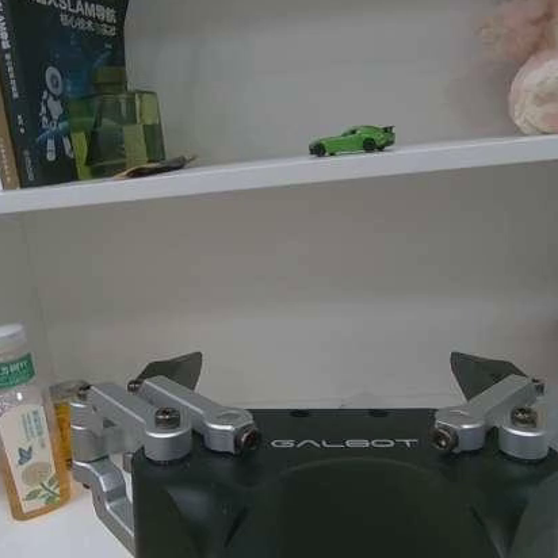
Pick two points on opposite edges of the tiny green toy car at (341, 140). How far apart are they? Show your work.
Real size ≈ 7.9 cm
Endpoints: (309, 144), (394, 136)
Size in pixels = √((394 − 309)² + (144 − 136)²) = 85 px
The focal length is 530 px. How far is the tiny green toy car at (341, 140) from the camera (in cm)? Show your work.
Depth = focal length × real size ÷ size in pixels = 530 × 7.9 ÷ 85 = 49.3 cm
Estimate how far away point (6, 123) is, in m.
0.53
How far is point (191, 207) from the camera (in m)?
0.72
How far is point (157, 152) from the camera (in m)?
0.60
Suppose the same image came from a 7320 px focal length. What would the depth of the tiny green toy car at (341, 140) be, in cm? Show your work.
Depth = focal length × real size ÷ size in pixels = 7320 × 7.9 ÷ 85 = 680.3 cm
